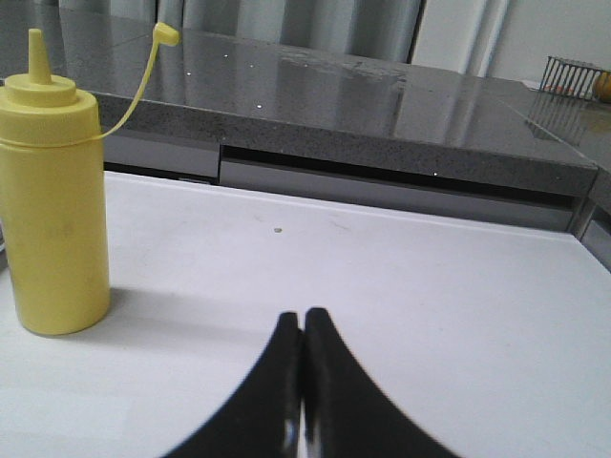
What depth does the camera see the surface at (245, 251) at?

46.9 cm

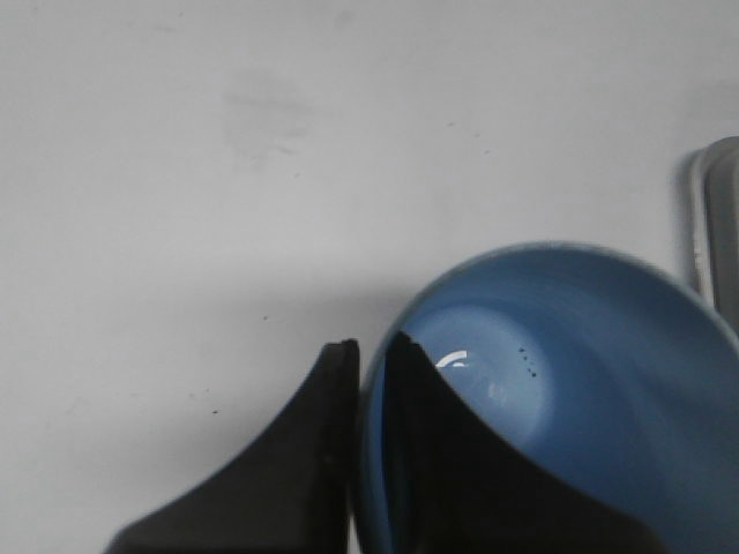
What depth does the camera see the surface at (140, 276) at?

23.9 cm

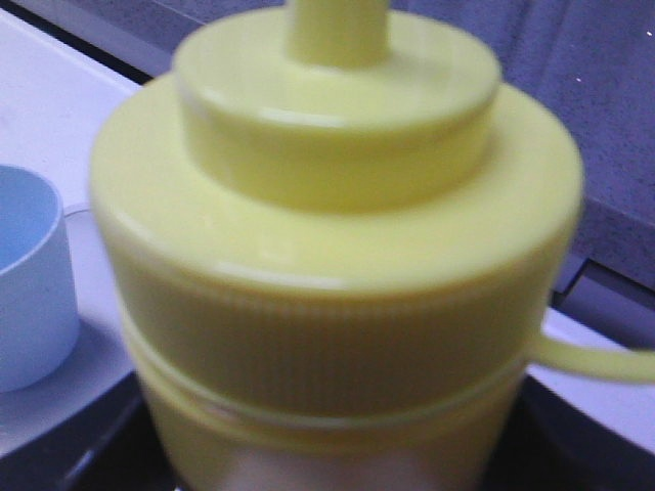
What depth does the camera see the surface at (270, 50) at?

6.1 cm

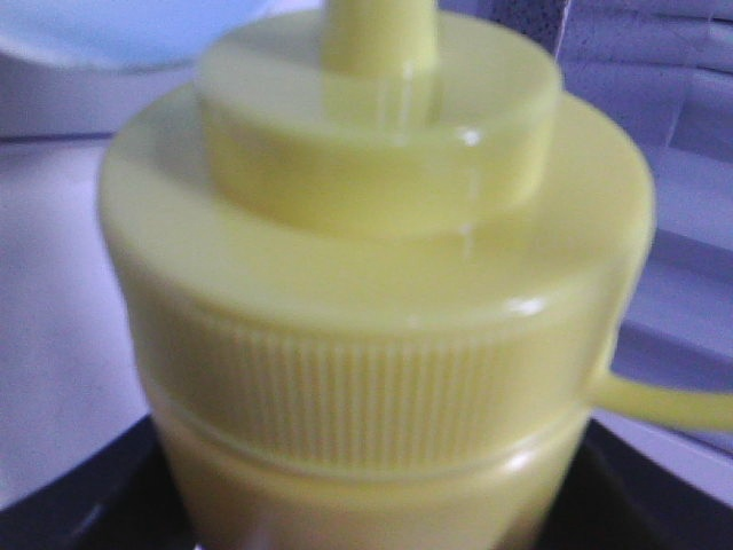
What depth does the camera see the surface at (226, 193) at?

5.9 cm

